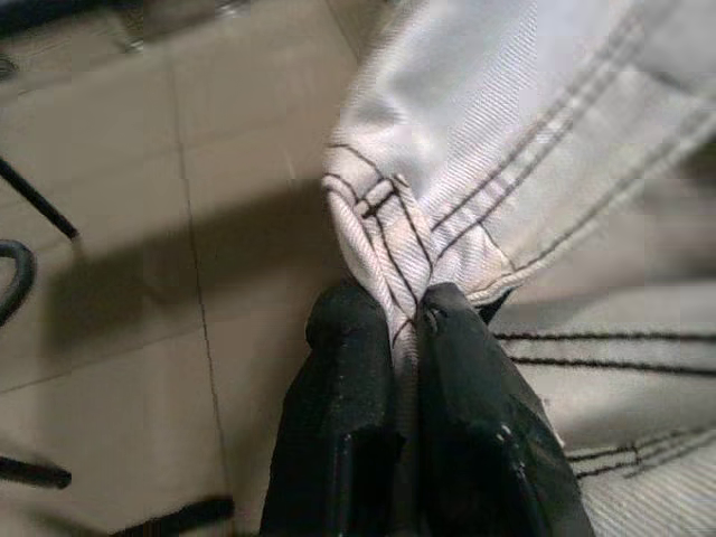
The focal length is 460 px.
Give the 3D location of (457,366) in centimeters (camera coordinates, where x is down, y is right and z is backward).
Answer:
(1.5, 1.4, -6.8)

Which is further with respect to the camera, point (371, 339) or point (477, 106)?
point (477, 106)

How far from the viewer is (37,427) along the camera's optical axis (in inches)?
33.82

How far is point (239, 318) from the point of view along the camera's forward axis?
875 millimetres

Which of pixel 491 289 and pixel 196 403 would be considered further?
pixel 196 403

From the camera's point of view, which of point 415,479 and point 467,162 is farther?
point 467,162

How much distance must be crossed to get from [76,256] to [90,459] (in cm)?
43.9

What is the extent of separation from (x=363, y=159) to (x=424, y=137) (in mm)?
17

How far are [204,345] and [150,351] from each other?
0.115m

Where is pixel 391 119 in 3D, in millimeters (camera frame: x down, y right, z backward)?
(-32, 5, -97)

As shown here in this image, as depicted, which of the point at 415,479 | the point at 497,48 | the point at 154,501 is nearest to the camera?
the point at 415,479

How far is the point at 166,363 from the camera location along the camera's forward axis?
34.16 inches

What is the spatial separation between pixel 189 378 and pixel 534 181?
0.870 meters

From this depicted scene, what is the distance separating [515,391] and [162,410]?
0.915 meters

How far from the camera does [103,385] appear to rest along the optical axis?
0.869 m

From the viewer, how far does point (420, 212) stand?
0.304ft

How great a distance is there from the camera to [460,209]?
0.338ft

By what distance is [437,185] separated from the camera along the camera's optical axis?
0.331 feet

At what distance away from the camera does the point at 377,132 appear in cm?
9.6

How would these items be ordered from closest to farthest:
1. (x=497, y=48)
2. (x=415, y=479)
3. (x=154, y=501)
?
1. (x=415, y=479)
2. (x=497, y=48)
3. (x=154, y=501)

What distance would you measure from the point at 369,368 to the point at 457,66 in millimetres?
72

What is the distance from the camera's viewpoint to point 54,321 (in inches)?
36.85

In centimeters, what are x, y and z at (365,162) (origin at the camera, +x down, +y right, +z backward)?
(-2.2, -0.1, -9.3)
